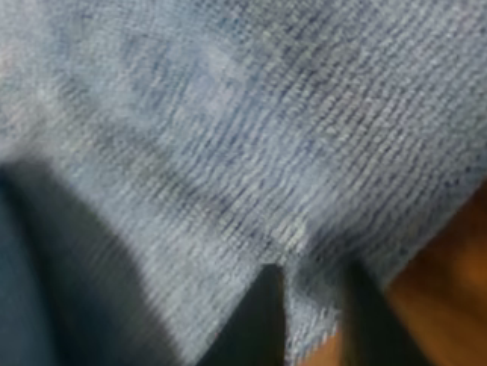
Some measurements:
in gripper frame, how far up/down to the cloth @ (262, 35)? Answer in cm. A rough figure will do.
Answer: It's 5 centimetres up in the gripper's frame.
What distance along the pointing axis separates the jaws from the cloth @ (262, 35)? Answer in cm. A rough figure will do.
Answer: 2 centimetres along the approach axis.
